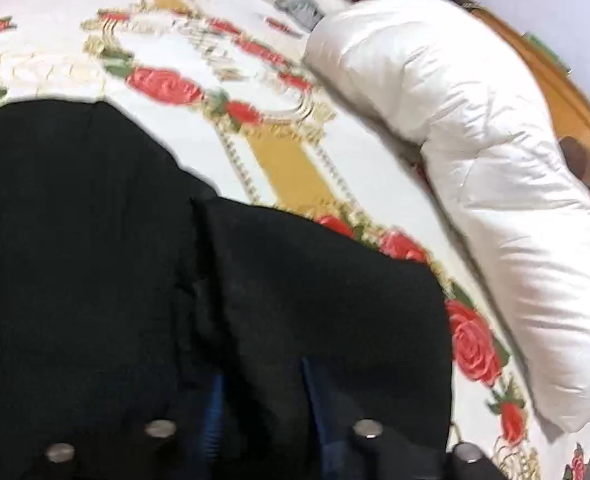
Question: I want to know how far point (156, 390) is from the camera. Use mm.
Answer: 132 millimeters or so.

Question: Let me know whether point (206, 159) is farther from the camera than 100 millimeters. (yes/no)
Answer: Yes

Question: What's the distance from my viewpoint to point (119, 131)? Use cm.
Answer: Somewhere near 19.3 centimeters.

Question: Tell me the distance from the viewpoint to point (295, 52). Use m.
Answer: Its depth is about 0.691 meters.

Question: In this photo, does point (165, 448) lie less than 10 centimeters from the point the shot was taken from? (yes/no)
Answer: Yes

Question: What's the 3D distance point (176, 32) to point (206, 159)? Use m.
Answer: I'd say 0.363 meters.

